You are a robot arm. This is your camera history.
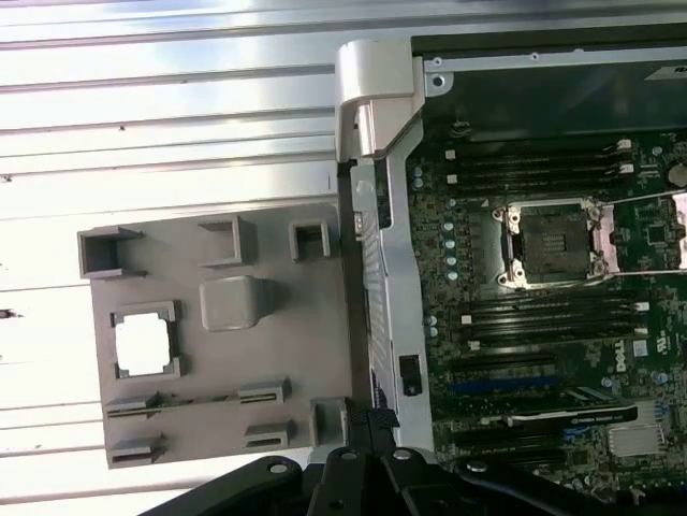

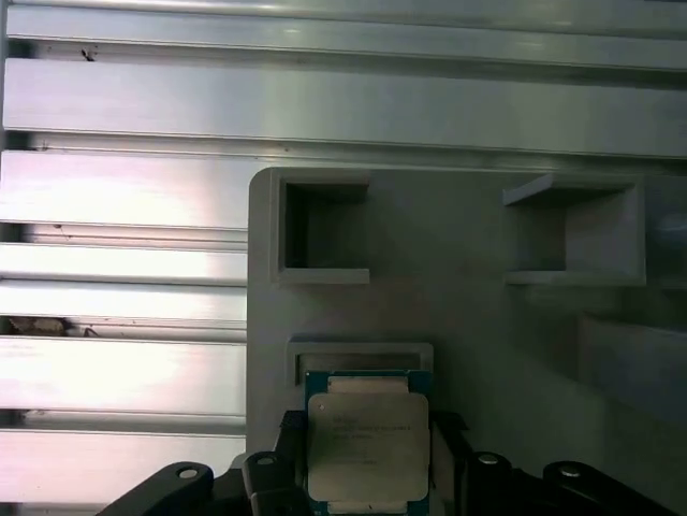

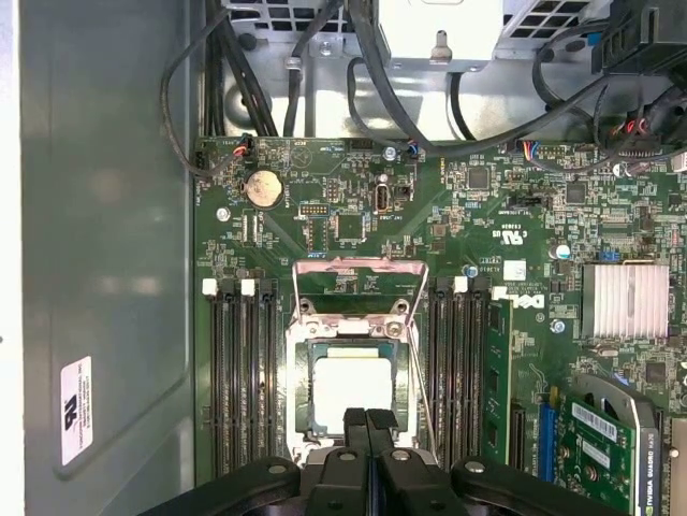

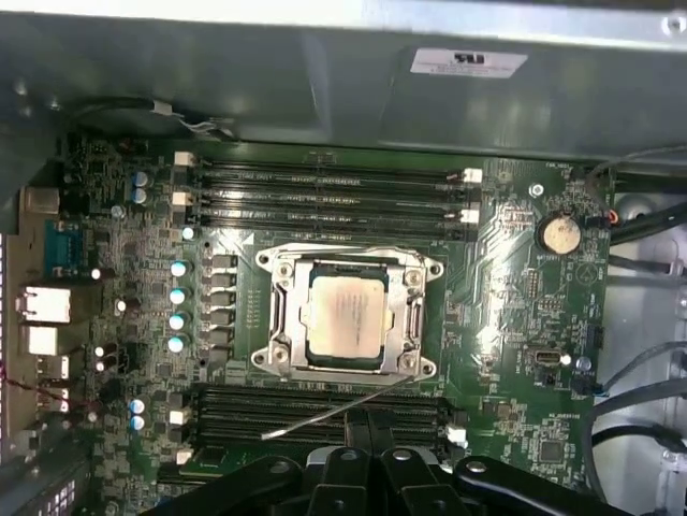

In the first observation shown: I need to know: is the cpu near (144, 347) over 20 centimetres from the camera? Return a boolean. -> True
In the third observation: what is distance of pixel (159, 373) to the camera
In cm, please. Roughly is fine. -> As far as I can tell, pixel (159, 373) is 20 centimetres from the camera.
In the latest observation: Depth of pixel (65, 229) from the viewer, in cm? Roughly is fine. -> The z-distance from the camera to pixel (65, 229) is 23 centimetres.
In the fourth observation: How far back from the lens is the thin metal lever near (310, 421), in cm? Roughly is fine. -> From the lens, the thin metal lever near (310, 421) is about 24 centimetres away.
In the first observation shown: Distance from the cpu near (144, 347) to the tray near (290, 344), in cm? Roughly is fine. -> The actual distance between the tray near (290, 344) and the cpu near (144, 347) is close to 12 centimetres.
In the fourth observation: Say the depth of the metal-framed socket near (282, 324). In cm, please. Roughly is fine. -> Looking through the camera, the metal-framed socket near (282, 324) is about 23 centimetres away.
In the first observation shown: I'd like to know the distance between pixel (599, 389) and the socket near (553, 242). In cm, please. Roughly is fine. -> The straight-line distance between pixel (599, 389) and the socket near (553, 242) is 13 centimetres.
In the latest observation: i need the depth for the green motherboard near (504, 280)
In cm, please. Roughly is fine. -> The scene depth at the green motherboard near (504, 280) is 24 centimetres.
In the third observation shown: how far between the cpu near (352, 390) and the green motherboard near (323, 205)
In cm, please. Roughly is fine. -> A straight line from the cpu near (352, 390) to the green motherboard near (323, 205) would be 11 centimetres long.
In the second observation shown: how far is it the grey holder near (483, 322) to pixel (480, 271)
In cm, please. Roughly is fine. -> The actual distance between the grey holder near (483, 322) and pixel (480, 271) is close to 2 centimetres.
